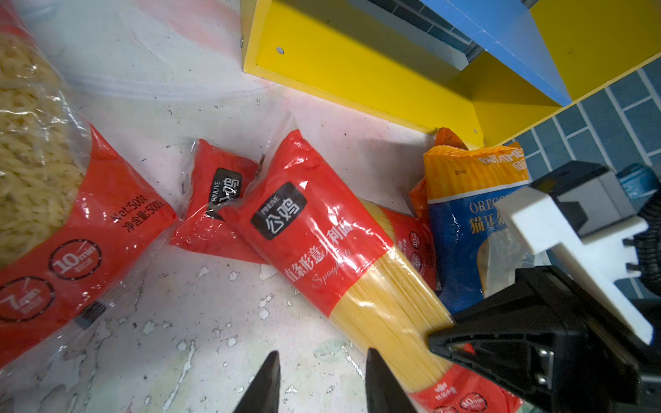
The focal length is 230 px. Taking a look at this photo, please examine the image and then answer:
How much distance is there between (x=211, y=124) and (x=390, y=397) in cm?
25.0

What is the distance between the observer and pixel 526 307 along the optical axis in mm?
147

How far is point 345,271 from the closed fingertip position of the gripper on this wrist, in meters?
0.068

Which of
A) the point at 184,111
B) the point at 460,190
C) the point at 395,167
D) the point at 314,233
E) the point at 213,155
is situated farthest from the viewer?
the point at 395,167

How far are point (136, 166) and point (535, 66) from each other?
494 millimetres

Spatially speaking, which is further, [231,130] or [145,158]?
[231,130]

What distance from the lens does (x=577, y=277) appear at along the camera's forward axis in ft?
0.407

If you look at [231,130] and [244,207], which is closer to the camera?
[244,207]

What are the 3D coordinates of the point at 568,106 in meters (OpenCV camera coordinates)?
(0.418, -0.189, 0.393)

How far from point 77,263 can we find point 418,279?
0.691ft

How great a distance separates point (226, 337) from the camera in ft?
0.606

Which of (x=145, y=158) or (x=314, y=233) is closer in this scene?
(x=314, y=233)

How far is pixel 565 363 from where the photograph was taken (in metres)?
0.128

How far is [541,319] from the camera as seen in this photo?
13.6 cm

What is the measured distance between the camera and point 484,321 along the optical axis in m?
0.156

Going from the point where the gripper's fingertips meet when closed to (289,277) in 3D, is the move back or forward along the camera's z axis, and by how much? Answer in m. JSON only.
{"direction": "forward", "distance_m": 0.072}

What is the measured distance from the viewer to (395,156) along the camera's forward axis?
13.82 inches

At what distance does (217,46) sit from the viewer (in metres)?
0.258

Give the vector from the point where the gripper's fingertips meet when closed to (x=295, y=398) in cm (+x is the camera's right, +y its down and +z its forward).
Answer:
(-2.1, 8.5, 10.2)

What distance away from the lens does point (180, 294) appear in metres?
0.179

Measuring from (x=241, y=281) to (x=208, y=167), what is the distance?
3.65 inches

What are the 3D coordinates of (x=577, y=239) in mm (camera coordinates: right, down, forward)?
(124, 6, 112)

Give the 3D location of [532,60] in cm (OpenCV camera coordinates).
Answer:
(29.0, -21.3, 32.0)

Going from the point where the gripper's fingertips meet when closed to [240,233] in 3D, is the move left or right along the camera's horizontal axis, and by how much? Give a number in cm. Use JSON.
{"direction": "left", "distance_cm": 5.9}

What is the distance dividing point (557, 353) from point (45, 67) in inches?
13.23

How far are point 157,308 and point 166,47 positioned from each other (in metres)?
0.232

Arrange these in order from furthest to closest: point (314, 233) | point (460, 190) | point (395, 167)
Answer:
1. point (395, 167)
2. point (460, 190)
3. point (314, 233)
